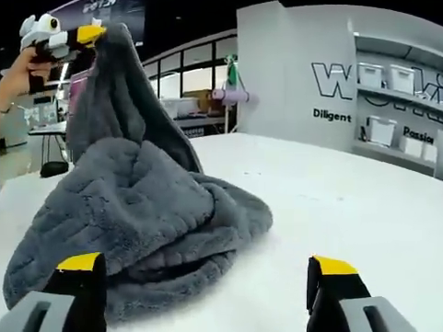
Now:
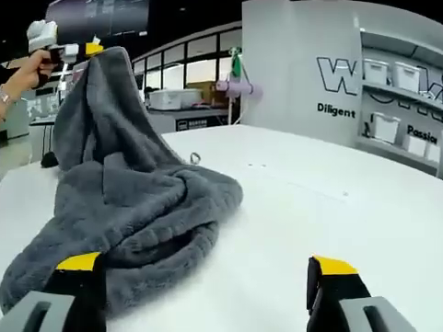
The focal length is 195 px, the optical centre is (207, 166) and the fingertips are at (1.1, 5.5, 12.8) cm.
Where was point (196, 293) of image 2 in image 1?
[209, 309]
